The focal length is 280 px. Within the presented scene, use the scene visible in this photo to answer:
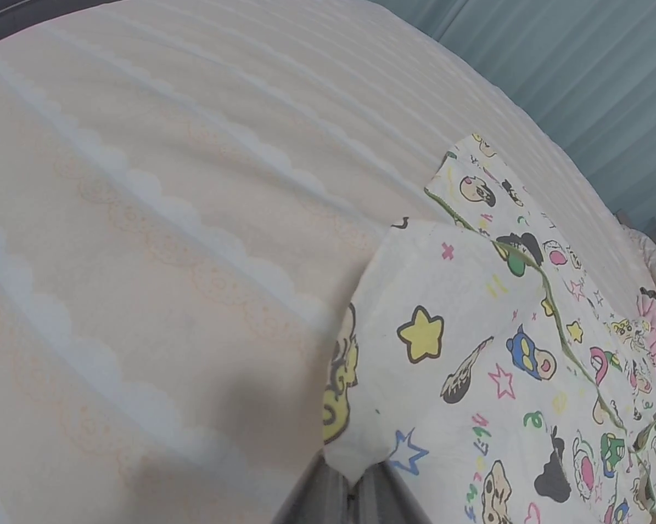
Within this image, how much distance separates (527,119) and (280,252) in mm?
1101

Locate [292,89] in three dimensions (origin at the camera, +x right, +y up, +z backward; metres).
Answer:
(-0.035, 0.163, -0.250)

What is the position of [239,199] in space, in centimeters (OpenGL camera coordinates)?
(-4.9, 3.5, -15.6)

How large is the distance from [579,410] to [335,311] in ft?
0.765

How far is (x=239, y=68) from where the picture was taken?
241 mm

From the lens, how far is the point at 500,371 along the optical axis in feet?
0.501

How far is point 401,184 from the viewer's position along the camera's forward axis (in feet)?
0.740

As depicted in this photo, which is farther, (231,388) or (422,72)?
(422,72)

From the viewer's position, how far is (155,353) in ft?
0.325

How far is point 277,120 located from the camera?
0.212m

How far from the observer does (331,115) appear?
24.7 centimetres

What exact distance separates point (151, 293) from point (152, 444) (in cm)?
6.1

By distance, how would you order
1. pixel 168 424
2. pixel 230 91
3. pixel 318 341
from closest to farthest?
pixel 168 424
pixel 318 341
pixel 230 91

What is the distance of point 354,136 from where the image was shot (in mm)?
242

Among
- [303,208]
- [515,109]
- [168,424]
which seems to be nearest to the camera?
[168,424]

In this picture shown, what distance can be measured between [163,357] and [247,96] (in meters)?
0.209

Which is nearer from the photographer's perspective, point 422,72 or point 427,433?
point 427,433

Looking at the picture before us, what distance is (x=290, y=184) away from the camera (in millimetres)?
177

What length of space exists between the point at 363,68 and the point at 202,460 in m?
0.449

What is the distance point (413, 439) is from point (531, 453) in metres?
0.106

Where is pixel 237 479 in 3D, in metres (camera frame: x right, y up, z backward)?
(-0.034, -0.077, -0.083)

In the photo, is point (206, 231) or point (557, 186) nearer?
point (206, 231)

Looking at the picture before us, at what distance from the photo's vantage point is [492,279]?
4.76 inches
